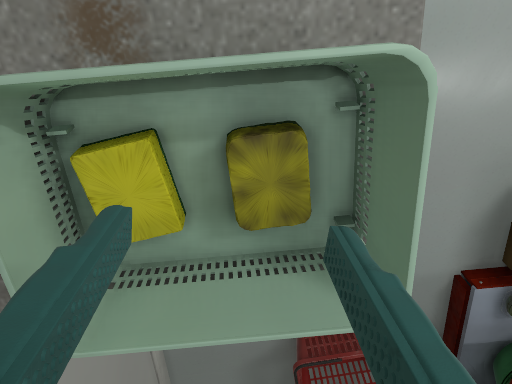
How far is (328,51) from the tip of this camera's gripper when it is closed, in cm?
13.0

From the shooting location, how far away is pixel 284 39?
31.7cm

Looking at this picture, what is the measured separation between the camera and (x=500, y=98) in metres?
1.24

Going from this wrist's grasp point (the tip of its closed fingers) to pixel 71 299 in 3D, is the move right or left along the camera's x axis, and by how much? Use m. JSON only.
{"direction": "left", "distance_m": 0.036}

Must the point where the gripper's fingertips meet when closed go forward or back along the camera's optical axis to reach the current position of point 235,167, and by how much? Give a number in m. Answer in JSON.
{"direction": "forward", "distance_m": 0.161}

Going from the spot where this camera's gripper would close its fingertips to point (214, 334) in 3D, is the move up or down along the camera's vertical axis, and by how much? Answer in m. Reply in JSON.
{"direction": "down", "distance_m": 0.101}

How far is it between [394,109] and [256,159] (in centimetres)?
11.2

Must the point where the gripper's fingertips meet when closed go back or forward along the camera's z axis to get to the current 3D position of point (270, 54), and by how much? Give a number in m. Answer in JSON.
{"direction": "forward", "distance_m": 0.064}

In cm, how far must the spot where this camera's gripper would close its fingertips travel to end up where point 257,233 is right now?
22.7

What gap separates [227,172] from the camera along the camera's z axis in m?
0.36

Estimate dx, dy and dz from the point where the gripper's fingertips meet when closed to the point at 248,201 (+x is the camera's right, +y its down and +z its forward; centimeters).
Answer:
(0.4, -1.0, 17.6)

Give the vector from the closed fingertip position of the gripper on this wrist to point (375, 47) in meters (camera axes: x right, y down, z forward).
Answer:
(0.080, -0.102, 0.065)

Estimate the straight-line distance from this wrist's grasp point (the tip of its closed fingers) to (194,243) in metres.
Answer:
0.23

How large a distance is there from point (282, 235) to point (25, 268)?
222 mm

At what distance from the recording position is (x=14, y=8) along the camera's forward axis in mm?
298

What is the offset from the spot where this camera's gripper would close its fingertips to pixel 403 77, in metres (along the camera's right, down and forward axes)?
(0.107, -0.093, 0.095)

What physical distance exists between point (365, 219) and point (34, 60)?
0.31m

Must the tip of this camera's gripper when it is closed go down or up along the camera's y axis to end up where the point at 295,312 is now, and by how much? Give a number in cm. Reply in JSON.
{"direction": "down", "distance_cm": 8.6}

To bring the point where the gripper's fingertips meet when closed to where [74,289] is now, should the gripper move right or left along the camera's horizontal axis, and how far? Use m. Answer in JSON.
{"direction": "left", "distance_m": 0.037}

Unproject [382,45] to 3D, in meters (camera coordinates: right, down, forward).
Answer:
(0.073, -0.085, 0.232)
